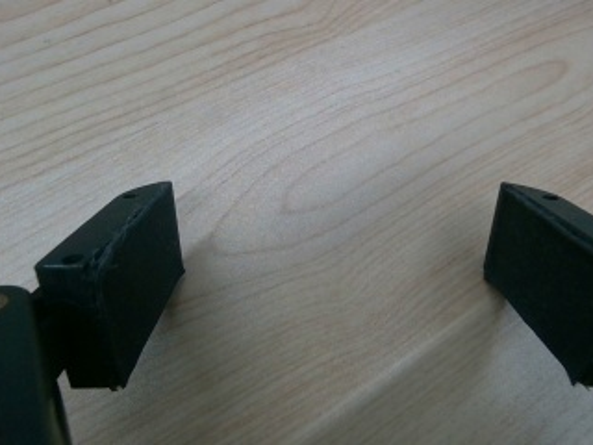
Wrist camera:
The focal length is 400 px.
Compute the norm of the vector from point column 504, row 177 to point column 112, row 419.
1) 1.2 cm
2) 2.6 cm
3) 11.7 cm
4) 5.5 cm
3
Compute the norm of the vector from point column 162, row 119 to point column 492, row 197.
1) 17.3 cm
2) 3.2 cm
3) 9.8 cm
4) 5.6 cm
3
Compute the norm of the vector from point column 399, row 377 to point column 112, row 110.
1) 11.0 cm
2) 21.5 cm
1
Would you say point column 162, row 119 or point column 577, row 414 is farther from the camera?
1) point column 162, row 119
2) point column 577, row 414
1
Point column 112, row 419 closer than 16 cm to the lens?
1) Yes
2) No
1
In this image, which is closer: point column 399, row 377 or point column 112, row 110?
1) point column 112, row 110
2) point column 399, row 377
2
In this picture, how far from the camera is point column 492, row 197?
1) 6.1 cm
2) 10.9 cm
2
